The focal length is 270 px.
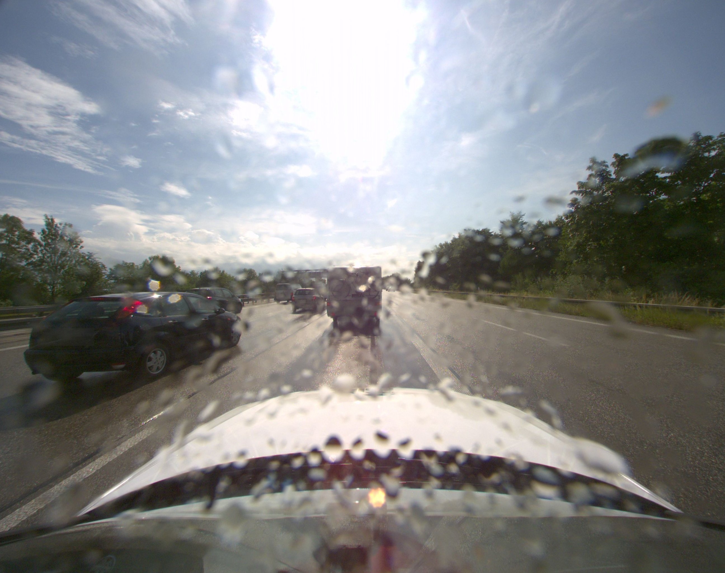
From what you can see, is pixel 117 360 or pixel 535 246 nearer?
pixel 117 360

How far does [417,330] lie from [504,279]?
22884mm

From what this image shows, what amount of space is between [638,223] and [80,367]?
67.7 feet

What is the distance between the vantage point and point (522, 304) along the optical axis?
1827 centimetres

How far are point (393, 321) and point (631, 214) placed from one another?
13512mm

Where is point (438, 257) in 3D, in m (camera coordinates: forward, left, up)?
(52.32, -13.61, 5.20)

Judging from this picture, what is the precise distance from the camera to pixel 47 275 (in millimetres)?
34101

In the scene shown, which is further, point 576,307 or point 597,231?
point 597,231

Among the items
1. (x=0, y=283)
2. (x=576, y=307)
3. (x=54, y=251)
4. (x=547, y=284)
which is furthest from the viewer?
(x=54, y=251)

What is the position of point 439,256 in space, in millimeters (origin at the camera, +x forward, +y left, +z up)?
(53128, -14145, 5460)

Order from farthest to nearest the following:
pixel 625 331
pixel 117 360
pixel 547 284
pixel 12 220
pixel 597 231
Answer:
pixel 12 220, pixel 547 284, pixel 597 231, pixel 625 331, pixel 117 360

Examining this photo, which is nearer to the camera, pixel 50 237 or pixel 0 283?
pixel 0 283

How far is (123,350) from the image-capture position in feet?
13.4

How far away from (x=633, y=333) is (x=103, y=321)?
502 inches

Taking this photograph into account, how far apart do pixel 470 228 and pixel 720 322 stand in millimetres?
30139

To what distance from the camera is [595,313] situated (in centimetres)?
1259

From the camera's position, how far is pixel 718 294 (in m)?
10.9

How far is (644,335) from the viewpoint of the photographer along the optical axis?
801 cm

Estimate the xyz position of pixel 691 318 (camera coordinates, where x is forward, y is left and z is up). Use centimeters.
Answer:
(891, -1063, -108)

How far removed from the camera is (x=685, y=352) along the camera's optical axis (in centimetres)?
581

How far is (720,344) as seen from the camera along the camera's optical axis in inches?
258

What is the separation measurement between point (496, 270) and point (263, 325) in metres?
29.5

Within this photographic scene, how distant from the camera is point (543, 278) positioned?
968 inches
